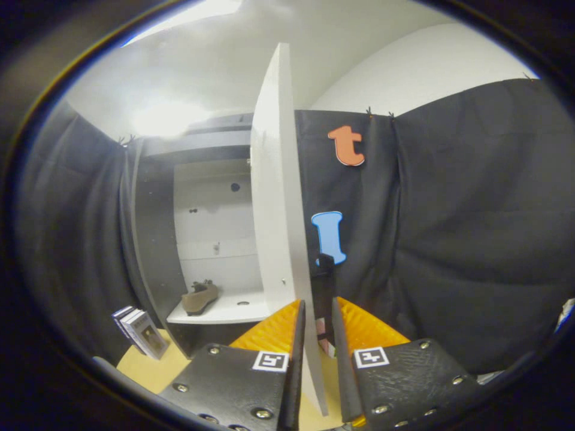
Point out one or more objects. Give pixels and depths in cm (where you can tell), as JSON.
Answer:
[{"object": "brown shoe", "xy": [199, 297], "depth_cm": 50.9}, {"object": "white bottom shelf", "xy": [228, 312], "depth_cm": 50.0}, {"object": "yellowish floor", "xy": [153, 371]}, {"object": "shoe cabinet", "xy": [216, 227], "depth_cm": 73.9}, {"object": "dark handle", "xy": [324, 266]}, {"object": "white cabinet door", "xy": [276, 197]}]

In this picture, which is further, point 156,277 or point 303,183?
point 303,183

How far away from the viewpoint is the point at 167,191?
2.067 feet

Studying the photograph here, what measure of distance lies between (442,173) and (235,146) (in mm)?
812

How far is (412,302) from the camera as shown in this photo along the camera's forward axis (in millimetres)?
744

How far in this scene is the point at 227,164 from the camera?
76.4 centimetres

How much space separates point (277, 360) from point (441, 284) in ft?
2.93

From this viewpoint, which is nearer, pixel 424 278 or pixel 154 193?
pixel 154 193

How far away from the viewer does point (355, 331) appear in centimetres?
8.6

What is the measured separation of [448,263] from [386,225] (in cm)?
40.4

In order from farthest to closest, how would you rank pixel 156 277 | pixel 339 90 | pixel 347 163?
pixel 339 90, pixel 347 163, pixel 156 277

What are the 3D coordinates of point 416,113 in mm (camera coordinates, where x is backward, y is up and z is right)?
(-721, 629, 636)

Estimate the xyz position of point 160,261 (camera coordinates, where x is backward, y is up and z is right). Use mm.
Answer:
(-512, -156, -411)

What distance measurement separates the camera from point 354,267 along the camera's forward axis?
0.92 m

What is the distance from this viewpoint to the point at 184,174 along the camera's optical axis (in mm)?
722

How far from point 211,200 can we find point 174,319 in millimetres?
518

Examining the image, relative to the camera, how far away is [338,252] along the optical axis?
3.046ft

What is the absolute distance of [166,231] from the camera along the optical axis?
60.5 centimetres
